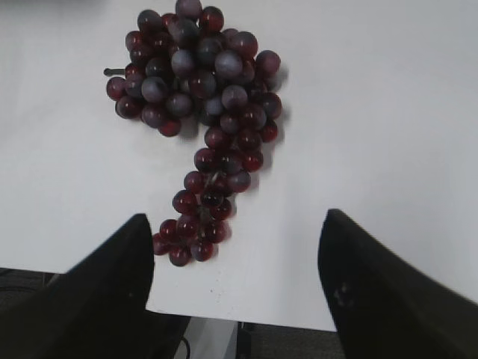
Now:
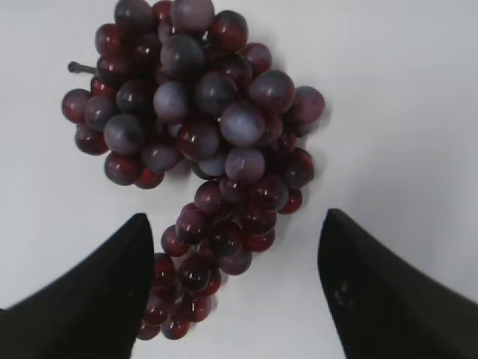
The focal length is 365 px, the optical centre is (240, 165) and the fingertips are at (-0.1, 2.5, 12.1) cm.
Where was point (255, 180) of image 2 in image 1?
[242, 106]
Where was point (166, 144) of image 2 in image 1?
[181, 93]
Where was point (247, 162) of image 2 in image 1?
[235, 92]
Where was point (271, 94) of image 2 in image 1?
[243, 45]
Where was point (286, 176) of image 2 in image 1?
[263, 105]
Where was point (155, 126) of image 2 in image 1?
[172, 86]
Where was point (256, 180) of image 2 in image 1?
[243, 106]
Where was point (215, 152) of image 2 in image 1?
[214, 92]
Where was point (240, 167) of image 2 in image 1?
[231, 96]
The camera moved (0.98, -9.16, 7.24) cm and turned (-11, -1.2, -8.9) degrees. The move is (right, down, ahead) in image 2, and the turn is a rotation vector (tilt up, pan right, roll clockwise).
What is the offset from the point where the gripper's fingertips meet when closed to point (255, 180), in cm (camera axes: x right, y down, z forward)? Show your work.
Same point in image 1: (242, 106)
Lens distortion: small
Without the rotation = (242, 106) rotated by (11, 1.2, 8.9) degrees = (265, 33)
Shift in y = 33 − 180 = -147 px
Pixels from centre = 33 − 165 = -132 px
Depth = (focal length × move down − pixels from centre × move ahead) / shift = (365 × (-9.16) − (-132) × 7.24) / (-147) = (-3343.4 − (-955.68)) / (-147) = -2387.72 / (-147) = 16.2 cm
Right of the camera = (x − centre x) × depth / focal length = (255 − 240) × 16.2 / 365 = 0.7 cm
Down from the camera = (y − centre y) × depth / focal length = (180 − 165) × 16.2 / 365 = 0.7 cm
Offset = (right, down, depth) − fingertips = (0.7, 0.7, 16.2) − (-0.1, 2.5, 12.1) = (0.8, -1.8, 4.1) cm
Between the fingers? no
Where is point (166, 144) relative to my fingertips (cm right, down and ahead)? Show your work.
Same point in image 1: (181, 93)
Lens distortion: small
Without the rotation = (181, 93) rotated by (11, 1.2, 8.9) degrees = (204, 9)
Shift in y = 9 − 144 = -135 px
Pixels from centre = 9 − 165 = -156 px
Depth = (focal length × move down − pixels from centre × move ahead) / shift = (365 × (-9.16) − (-156) × 7.24) / (-135) = (-3343.4 − (-1129.44)) / (-135) = -2213.96 / (-135) = 16.4 cm
Right of the camera = (x − centre x) × depth / focal length = (166 − 240) × 16.4 / 365 = -3.3 cm
Down from the camera = (y − centre y) × depth / focal length = (144 − 165) × 16.4 / 365 = -0.9 cm
Offset = (right, down, depth) − fingertips = (-3.3, -0.9, 16.4) − (-0.1, 2.5, 12.1) = (-3.2, -3.4, 4.3) cm
Between the fingers? no
